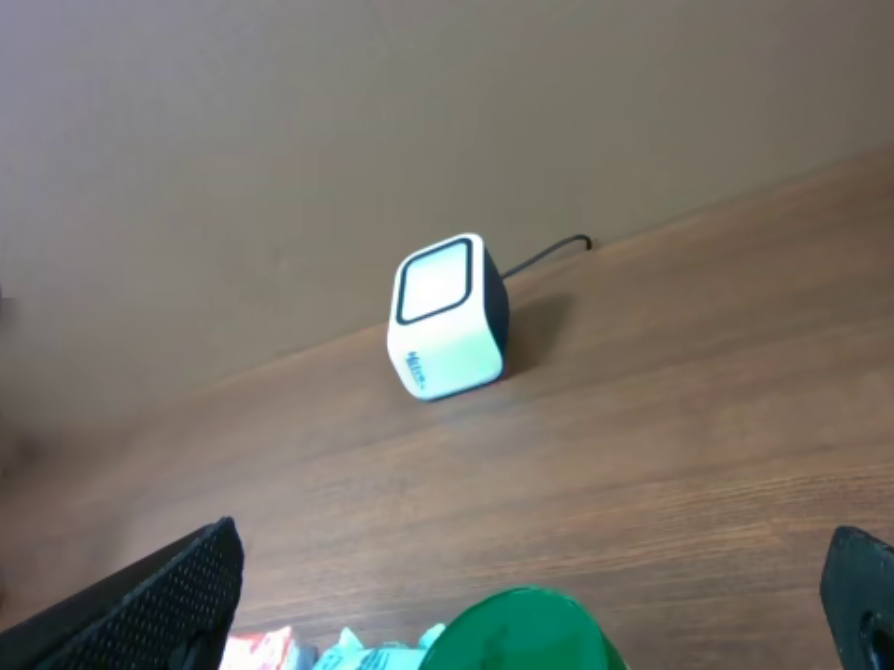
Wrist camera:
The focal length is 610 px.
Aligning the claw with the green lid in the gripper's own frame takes 0.2 centimetres to the left and 9.2 centimetres down.
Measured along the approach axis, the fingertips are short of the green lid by 6.0 centimetres.
